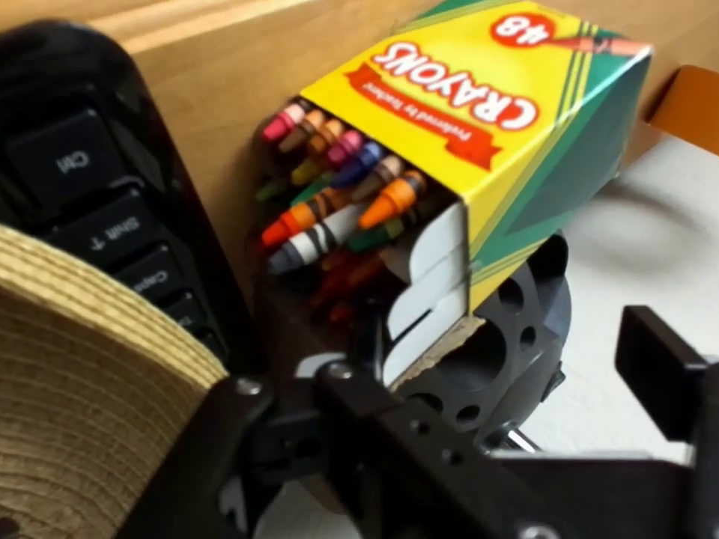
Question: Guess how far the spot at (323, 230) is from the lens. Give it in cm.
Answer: 15.9 cm

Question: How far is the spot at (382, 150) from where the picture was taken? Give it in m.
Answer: 0.159 m

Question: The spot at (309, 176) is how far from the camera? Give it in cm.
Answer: 17.3 cm

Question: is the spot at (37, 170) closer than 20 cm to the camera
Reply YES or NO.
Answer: YES

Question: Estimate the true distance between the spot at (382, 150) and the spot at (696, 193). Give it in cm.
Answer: 47.5 cm

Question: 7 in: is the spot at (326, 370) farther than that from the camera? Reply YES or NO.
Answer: NO

